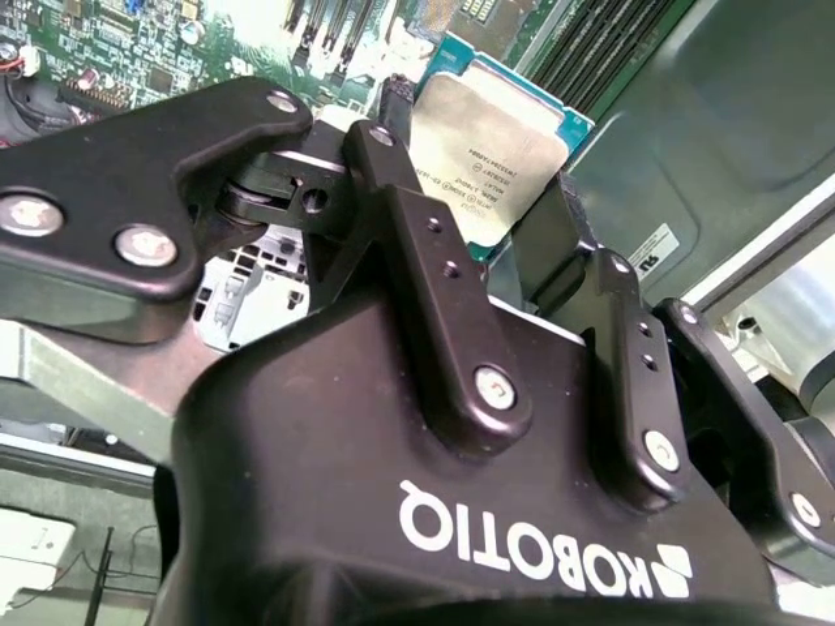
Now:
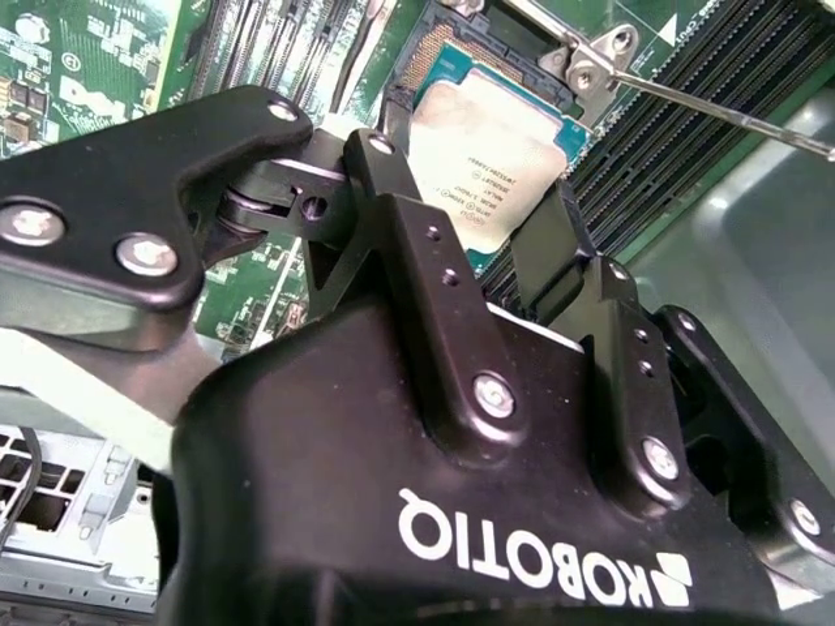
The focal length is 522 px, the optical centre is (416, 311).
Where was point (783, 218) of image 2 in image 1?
[710, 41]
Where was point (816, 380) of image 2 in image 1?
[723, 124]
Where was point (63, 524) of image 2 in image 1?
[202, 319]
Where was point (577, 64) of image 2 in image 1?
out of view
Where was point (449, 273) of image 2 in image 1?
on the gripper
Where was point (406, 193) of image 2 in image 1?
on the gripper
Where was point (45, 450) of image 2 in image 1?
hidden
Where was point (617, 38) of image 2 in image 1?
out of view
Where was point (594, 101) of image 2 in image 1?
out of view
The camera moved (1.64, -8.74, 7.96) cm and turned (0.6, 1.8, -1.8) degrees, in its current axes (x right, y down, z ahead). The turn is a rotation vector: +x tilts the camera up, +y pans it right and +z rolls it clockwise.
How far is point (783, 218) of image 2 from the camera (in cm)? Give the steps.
In image 1: (710, 41)
Lens distortion: small
With the camera's turn undone = (710, 41) rotated by (-0.6, -1.8, 1.8) degrees = (695, 61)
Disparity in y = 61 - 218 = -157 px
Pixels from centre = 61 - 311 = -250 px
Depth = (focal length * move down - pixels from centre * move ahead) / disparity = (522 * (-8.74) - (-250) * 7.96) / (-157) = (-4562.28 - (-1990)) / (-157) = -2572.28 / (-157) = 16.4 cm
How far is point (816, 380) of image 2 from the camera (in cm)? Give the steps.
In image 1: (723, 124)
Lens distortion: small
With the camera's turn undone = (723, 124) rotated by (-0.6, -1.8, 1.8) degrees = (706, 143)
Disparity in y = 143 - 380 = -237 px
Pixels from centre = 143 - 311 = -168 px
Depth = (focal length * move down - pixels from centre * move ahead) / disparity = (522 * (-8.74) - (-168) * 7.96) / (-237) = (-4562.28 - (-1337.28)) / (-237) = -3225 / (-237) = 13.6 cm
